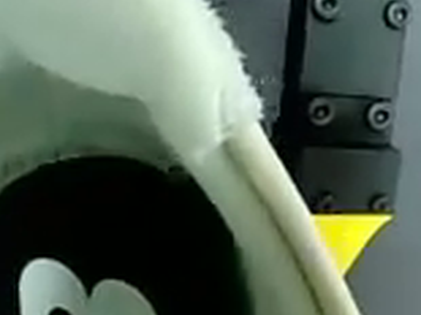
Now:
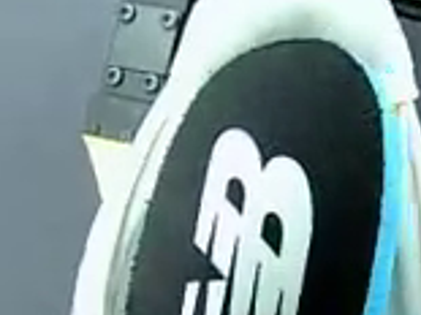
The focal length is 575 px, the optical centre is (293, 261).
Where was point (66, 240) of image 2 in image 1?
out of view
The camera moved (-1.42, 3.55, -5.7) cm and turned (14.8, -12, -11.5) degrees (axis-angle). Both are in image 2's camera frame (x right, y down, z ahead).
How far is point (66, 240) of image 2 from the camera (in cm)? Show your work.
Same point in image 1: out of view, so can't triangulate
Depth by eye ≈ 20.2 cm
